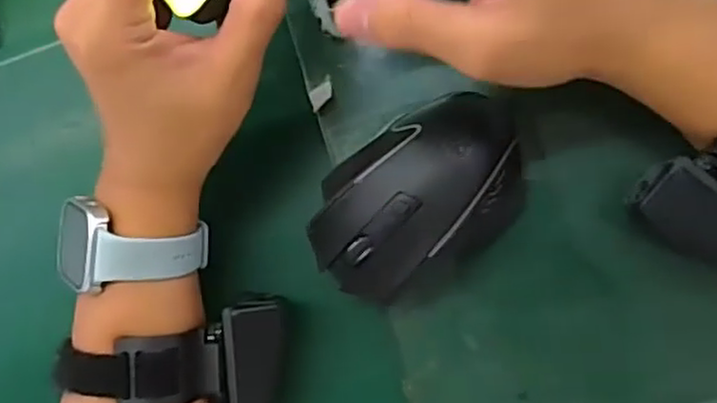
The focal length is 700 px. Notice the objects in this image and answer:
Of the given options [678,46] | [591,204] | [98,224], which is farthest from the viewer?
[591,204]

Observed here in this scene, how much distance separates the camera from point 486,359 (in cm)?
36.5

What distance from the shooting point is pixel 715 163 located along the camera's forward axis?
0.295 metres

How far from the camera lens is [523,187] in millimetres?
357

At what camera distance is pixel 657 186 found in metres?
0.293

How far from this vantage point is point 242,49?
29.7 centimetres

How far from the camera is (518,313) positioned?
0.363 meters

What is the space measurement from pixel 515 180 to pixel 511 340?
0.084 m

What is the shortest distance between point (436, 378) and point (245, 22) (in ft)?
0.676

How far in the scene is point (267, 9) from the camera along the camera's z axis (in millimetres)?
291

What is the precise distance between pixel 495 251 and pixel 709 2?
5.99 inches

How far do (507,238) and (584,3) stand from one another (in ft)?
0.445

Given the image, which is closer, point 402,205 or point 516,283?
point 402,205

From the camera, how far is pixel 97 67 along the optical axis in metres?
0.280

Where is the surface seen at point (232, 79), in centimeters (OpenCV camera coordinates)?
(-5.5, -5.3, 30.3)

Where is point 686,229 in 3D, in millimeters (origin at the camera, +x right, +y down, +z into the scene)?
(147, 13, 312)

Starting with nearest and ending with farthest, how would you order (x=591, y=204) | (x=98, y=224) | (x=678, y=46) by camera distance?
(x=678, y=46) < (x=98, y=224) < (x=591, y=204)

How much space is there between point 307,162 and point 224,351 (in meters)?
0.118

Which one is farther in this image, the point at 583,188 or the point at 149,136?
the point at 583,188

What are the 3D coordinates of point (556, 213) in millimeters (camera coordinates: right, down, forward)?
(101, 6, 354)

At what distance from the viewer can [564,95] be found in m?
0.344

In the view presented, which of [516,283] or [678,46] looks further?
[516,283]
